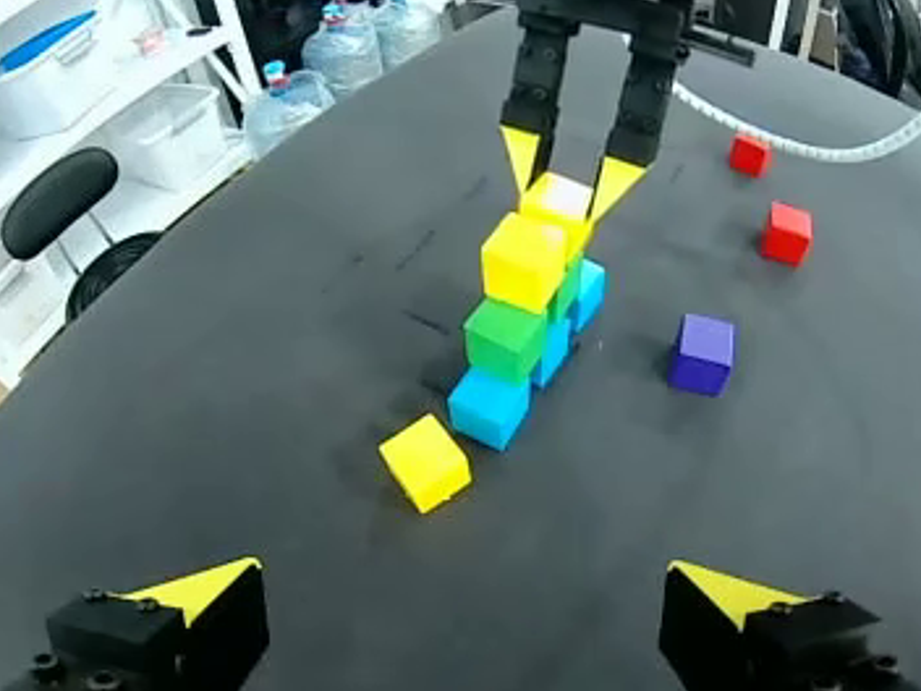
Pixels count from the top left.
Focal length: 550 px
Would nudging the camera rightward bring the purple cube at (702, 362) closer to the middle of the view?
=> yes
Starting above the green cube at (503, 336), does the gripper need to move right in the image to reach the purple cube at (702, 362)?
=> yes
